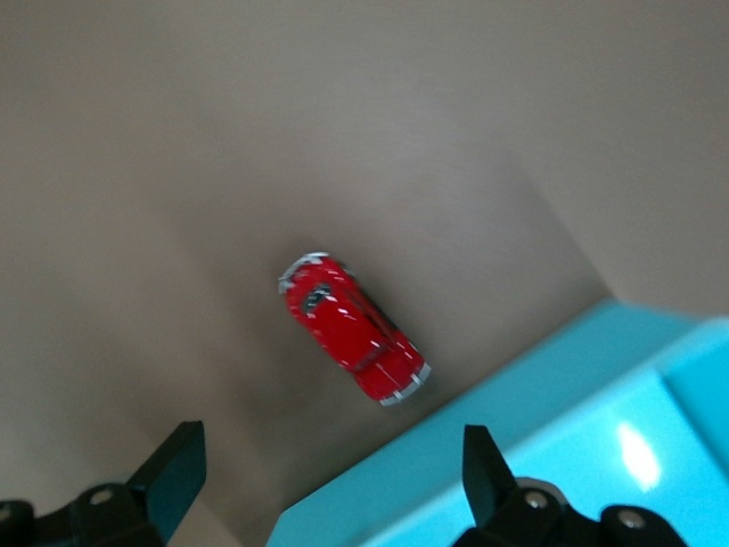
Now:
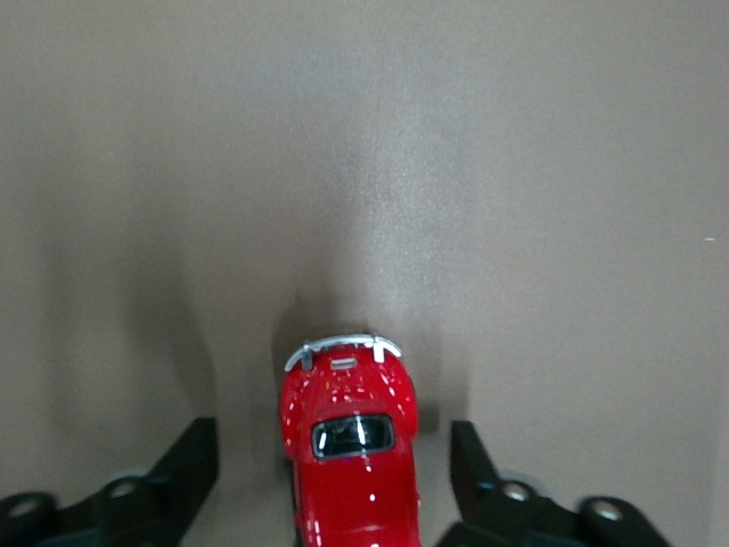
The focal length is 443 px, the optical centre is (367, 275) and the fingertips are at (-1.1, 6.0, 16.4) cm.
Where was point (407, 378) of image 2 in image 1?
[335, 264]
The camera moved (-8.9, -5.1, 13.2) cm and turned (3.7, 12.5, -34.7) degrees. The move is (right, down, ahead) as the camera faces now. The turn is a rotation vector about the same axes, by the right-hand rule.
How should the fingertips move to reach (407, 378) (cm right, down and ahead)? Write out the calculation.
Match in image 1: (335, 264)
Lens distortion: small
Without the rotation = (335, 264) rotated by (-3.7, -12.5, 34.7) degrees = (245, 245)
Disparity in x = 245 - 407 = -162 px
Pixels from centre = 245 - 367 = -122 px
Depth = (focal length * move right - pixels from centre * move ahead) / disparity = (443 * (-8.9) - (-122) * 13.2) / (-162) = (-3942.7 - (-1610.4)) / (-162) = -2332.3 / (-162) = 14.4 cm
Right of the camera = (x - centre x) * depth / focal length = (407 - 367) * 14.4 / 443 = 1.3 cm
Down from the camera = (y - centre y) * depth / focal length = (378 - 275) * 14.4 / 443 = 3.3 cm
From the fingertips = (right, down, depth) - fingertips = (1.3, 3.3, 14.4) - (-1.1, 6.0, 16.4) = (2.4, -2.7, -2.0) cm
Would the fingertips close on that exact spot? no
